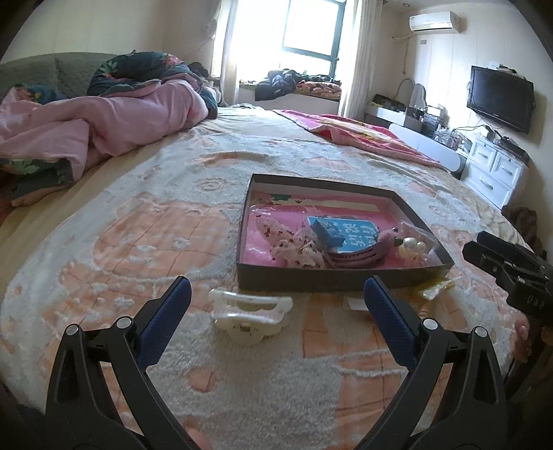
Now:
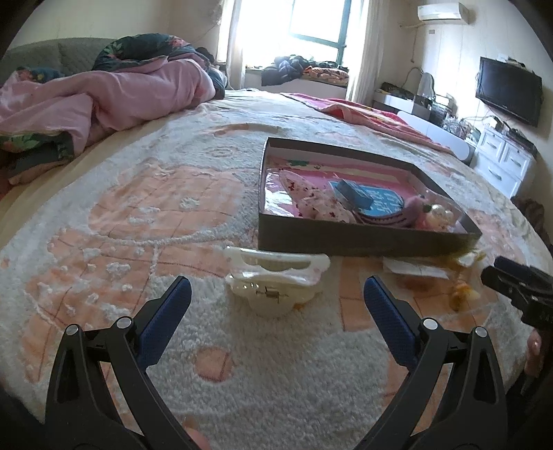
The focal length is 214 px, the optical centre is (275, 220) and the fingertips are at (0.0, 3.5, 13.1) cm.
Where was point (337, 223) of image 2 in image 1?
[302, 269]
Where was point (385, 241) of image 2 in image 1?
[348, 281]
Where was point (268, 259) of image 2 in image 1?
[243, 301]
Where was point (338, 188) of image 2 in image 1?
[312, 228]
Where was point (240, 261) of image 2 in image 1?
[221, 303]
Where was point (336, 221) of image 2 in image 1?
[301, 267]
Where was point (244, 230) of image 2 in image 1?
[227, 270]
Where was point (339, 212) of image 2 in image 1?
[306, 256]
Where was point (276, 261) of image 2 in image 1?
[249, 303]
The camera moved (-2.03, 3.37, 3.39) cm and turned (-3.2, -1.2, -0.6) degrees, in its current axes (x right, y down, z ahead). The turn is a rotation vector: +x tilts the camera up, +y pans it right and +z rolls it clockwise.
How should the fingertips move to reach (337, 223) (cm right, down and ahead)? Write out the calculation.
Same point in image 1: (302, 269)
Lens distortion: small
With the camera's turn undone = (302, 269) rotated by (3.2, 1.2, 0.6) degrees = (306, 257)
Shift in y = 257 − 223 = 34 px
Pixels from centre = 257 − 220 = 37 px
Depth = (focal length × move down − pixels from centre × move ahead) ÷ shift = (214 × 3.37 − 37 × 3.39) ÷ 34 = (721.18 − 125.43) ÷ 34 = 595.75 ÷ 34 = 17.5 cm
Right of the camera = (x − centre x) × depth ÷ focal length = (337 − 275) × 17.5 ÷ 214 = 5.1 cm
Down from the camera = (y − centre y) × depth ÷ focal length = (223 − 220) × 17.5 ÷ 214 = 0.2 cm
Offset = (right, down, depth) − fingertips = (5.1, 0.2, 17.5) − (0.0, 3.5, 13.1) = (5.1, -3.3, 4.4) cm
Between the fingers? no
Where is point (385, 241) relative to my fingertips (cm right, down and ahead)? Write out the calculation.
Same point in image 1: (348, 281)
Lens distortion: too large to triangulate
Depth ≈ 18.0 cm
Right of the camera ≈ 10.2 cm
Down from the camera ≈ 1.9 cm
Offset = (right, down, depth) − fingertips = (10.2, 1.9, 18.0) − (0.0, 3.5, 13.1) = (10.2, -1.6, 4.9) cm
Between the fingers? no
